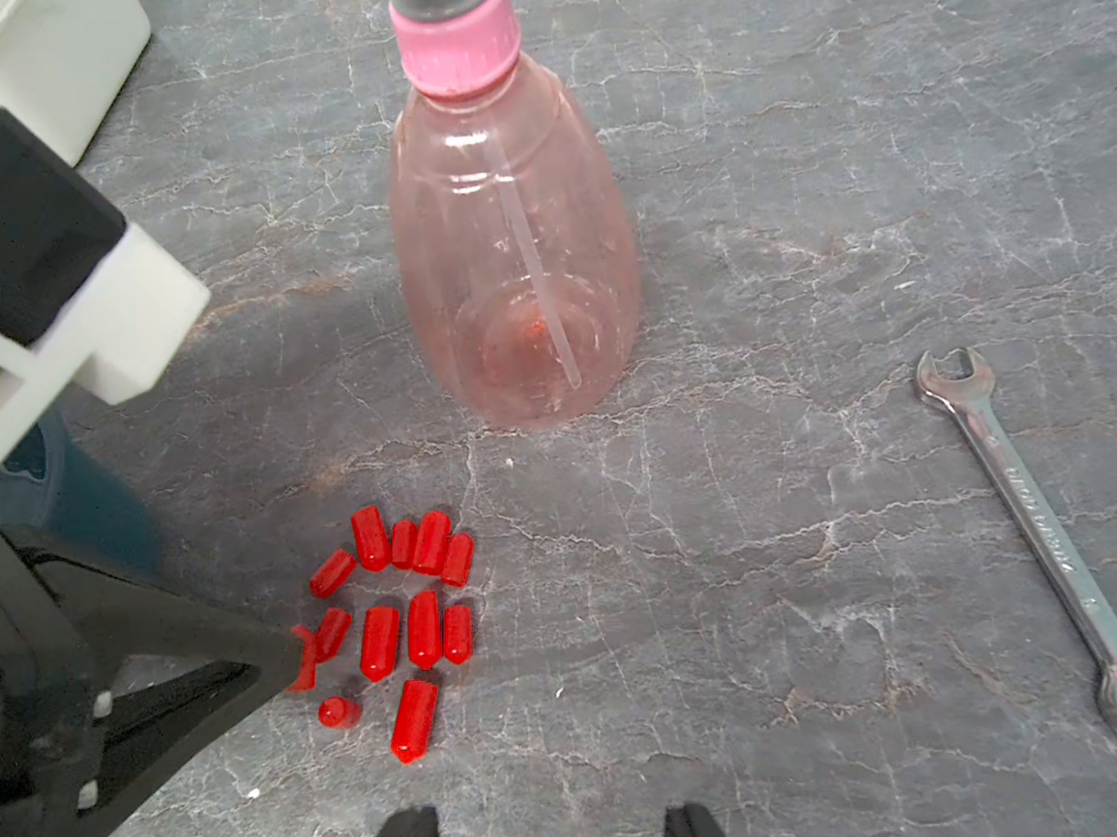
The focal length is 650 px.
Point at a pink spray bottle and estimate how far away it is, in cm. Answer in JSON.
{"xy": [514, 235], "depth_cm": 19.3}
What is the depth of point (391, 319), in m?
0.301
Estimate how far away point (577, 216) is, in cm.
19.9
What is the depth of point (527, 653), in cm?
22.9
